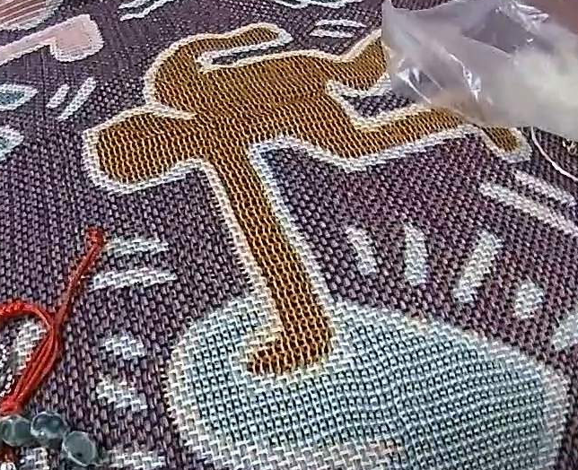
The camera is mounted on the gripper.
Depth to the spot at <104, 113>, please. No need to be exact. That's 22 centimetres.
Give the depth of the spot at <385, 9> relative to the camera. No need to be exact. That's 22 centimetres.
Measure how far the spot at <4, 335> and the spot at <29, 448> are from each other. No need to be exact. Straight line: 4 centimetres.
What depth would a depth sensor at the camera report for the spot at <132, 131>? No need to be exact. The spot at <132, 131> sits about 21 centimetres away.
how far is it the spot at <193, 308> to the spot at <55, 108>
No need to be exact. I'd say 13 centimetres.
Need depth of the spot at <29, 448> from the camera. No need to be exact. It's about 12 centimetres away.
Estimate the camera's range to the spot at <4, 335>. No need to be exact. I'd estimate 15 centimetres.
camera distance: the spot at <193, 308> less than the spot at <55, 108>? Yep.
